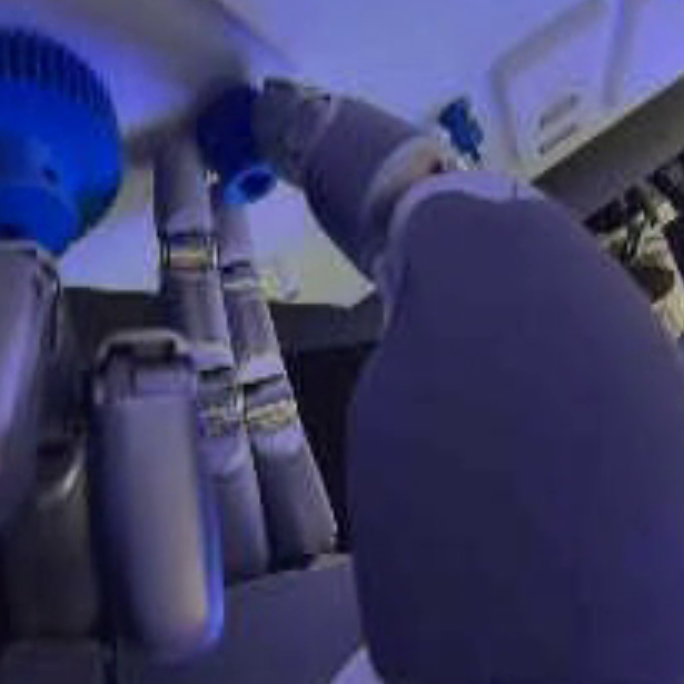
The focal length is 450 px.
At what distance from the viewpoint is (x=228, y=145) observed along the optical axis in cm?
11.2

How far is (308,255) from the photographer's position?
9.32 inches

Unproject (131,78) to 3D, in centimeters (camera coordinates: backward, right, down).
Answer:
(-9.1, -4.9, -4.9)

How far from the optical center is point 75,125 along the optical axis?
0.257 feet

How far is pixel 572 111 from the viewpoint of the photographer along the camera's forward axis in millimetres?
201

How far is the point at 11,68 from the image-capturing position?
63 millimetres

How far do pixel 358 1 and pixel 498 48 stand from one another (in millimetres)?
72

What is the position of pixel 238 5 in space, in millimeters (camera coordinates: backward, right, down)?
(-88, -23, -60)

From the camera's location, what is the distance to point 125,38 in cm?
8.1

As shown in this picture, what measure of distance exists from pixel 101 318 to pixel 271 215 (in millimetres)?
90

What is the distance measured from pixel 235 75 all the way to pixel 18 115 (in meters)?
0.056

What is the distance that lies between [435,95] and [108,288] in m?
0.145

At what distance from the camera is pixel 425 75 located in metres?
0.144

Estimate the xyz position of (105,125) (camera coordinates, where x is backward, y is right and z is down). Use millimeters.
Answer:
(-84, -51, -37)

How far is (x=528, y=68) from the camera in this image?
15.1 centimetres

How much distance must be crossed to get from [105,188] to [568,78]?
0.184 m

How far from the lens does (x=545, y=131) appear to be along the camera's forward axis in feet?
0.697
